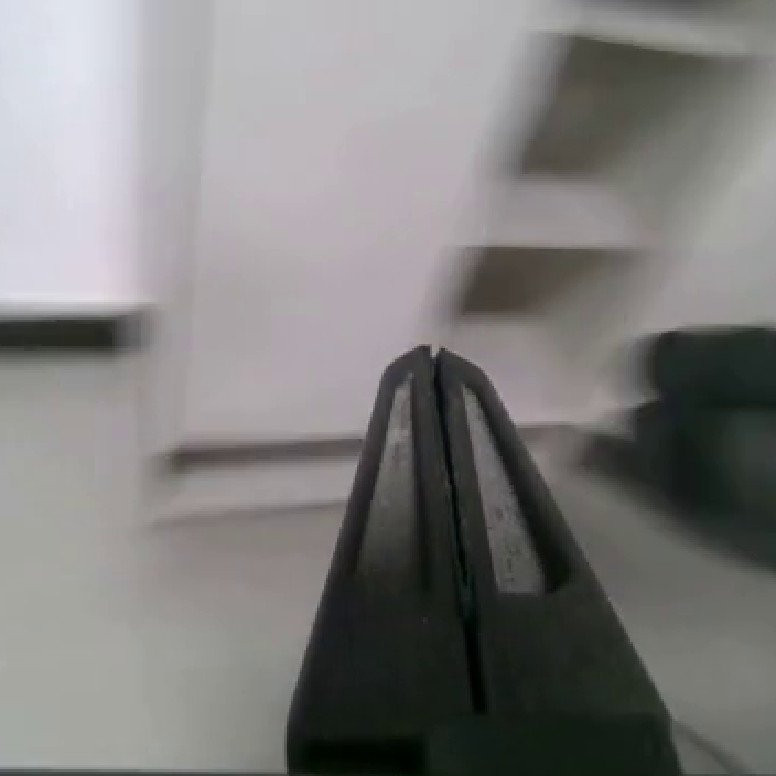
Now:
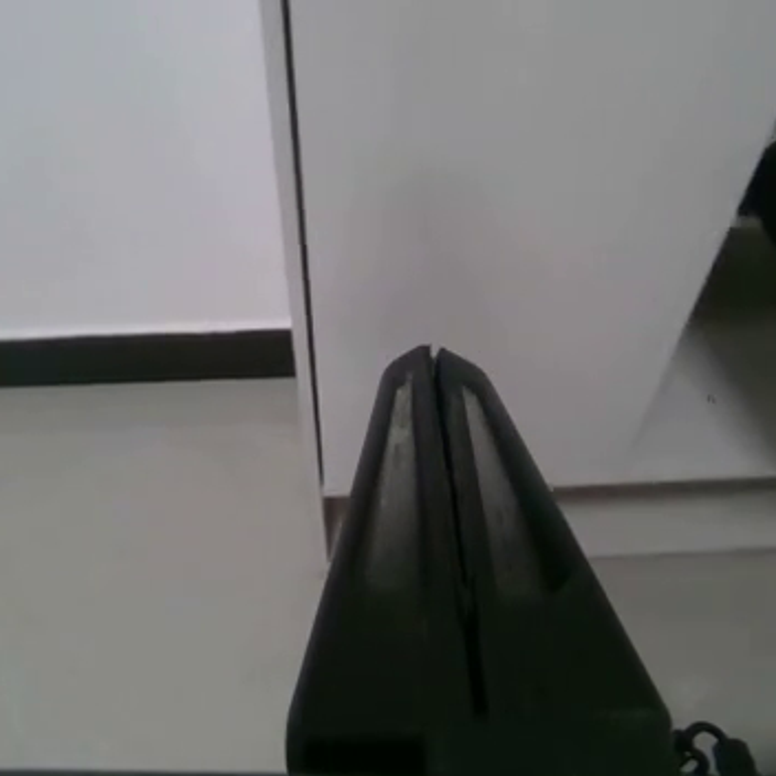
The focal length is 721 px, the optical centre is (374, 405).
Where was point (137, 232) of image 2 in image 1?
out of view
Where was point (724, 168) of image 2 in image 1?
[461, 200]
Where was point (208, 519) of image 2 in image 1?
[60, 475]
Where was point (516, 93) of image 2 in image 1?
[328, 149]
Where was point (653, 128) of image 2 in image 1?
[416, 174]
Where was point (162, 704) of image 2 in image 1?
[39, 631]
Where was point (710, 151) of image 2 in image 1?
[452, 188]
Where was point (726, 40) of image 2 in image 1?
[458, 123]
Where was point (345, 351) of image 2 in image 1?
[200, 325]
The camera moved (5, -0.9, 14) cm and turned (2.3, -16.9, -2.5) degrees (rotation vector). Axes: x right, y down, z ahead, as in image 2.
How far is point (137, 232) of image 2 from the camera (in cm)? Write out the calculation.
Match in image 1: out of view, so can't triangulate
Depth ≈ 59.5 cm
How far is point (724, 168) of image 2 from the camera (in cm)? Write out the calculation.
Match in image 1: (461, 200)
Lens distortion: small
With the camera's turn undone = (461, 200) rotated by (-2.3, 16.9, 2.5) degrees = (699, 224)
Shift in y = 224 − 168 = 56 px
Pixels from centre = 224 − 405 = -181 px
Depth = (focal length × move down − pixels from centre × move ahead) ÷ shift = (721 × (-0.9) − (-181) × 14) ÷ 56 = (-648.9 − (-2534)) ÷ 56 = 1885.1 ÷ 56 = 33.7 cm
